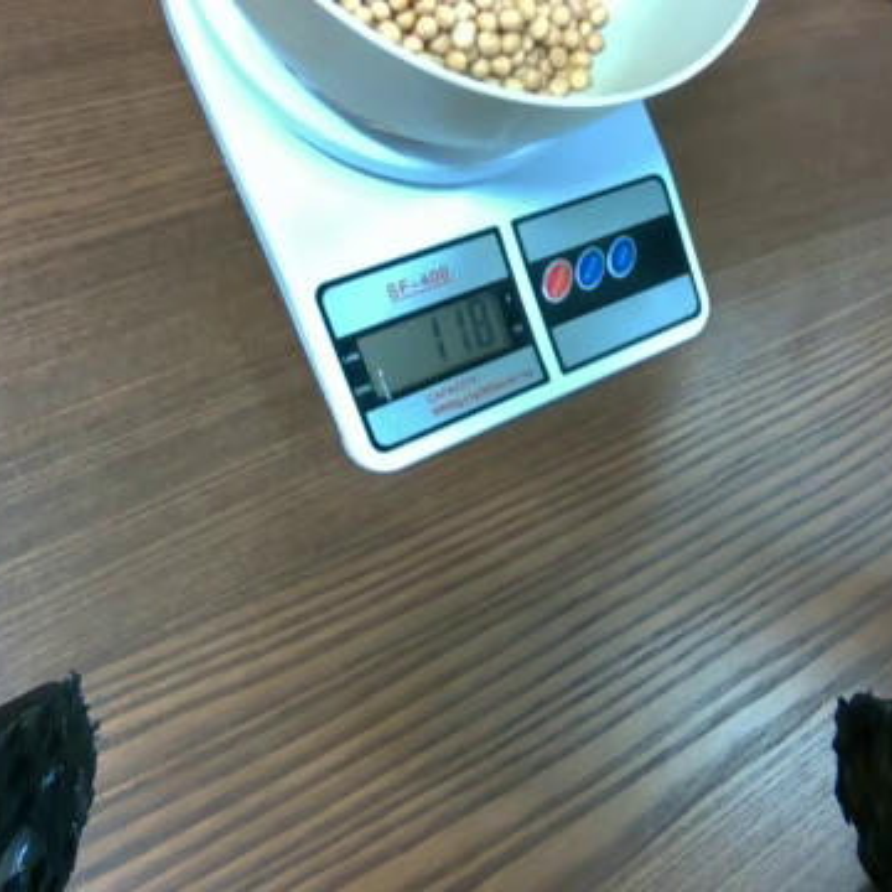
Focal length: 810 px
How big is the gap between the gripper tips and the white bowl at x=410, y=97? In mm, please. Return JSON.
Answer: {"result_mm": 154}
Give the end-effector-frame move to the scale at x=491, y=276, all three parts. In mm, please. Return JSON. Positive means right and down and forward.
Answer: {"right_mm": 3, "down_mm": -6, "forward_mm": 195}
